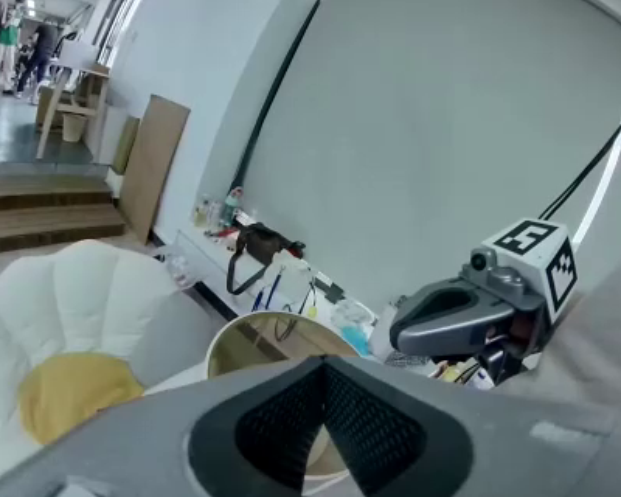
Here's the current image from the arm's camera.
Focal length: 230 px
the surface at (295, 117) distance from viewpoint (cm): 124
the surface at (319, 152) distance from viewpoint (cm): 120
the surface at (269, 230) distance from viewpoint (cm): 132
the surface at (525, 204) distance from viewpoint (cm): 76
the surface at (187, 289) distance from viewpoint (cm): 113
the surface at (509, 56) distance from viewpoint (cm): 66
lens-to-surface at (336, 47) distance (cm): 106
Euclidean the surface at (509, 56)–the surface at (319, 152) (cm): 108
